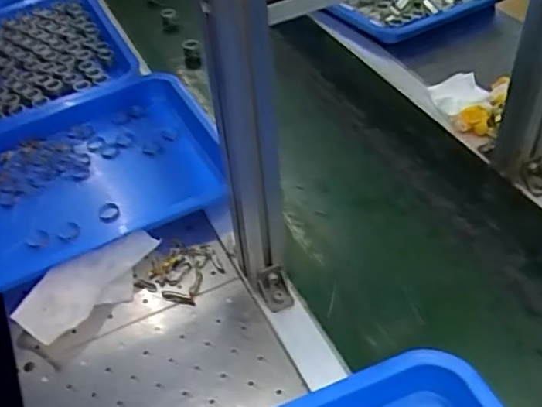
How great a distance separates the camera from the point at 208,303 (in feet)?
2.075

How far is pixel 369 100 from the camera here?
2.845ft

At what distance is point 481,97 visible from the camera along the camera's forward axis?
0.818 metres

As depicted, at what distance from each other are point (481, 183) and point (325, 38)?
1.261 ft

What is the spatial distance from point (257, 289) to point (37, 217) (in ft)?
0.998

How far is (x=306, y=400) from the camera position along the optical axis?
0.519m

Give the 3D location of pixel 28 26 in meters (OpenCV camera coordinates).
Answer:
(-0.429, -0.313, 1.067)

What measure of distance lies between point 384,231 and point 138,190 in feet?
1.011

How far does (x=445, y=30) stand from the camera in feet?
3.176

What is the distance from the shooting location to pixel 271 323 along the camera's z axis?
0.611m

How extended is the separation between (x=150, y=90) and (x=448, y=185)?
0.437m

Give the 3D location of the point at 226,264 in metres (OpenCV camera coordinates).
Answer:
(-0.048, 0.066, 0.667)

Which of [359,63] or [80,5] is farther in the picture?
[80,5]

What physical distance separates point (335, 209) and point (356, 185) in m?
0.040

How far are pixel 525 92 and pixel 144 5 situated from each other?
0.768m

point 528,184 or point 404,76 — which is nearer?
point 528,184

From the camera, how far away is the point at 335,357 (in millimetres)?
589

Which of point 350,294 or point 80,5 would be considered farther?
point 80,5

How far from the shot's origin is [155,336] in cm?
60.7

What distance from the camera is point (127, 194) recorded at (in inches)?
30.09

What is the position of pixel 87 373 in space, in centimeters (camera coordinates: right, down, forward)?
(-17.8, 16.5, 58.7)

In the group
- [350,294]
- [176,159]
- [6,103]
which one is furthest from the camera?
[6,103]

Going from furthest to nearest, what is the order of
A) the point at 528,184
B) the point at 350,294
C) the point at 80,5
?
the point at 80,5 > the point at 528,184 > the point at 350,294
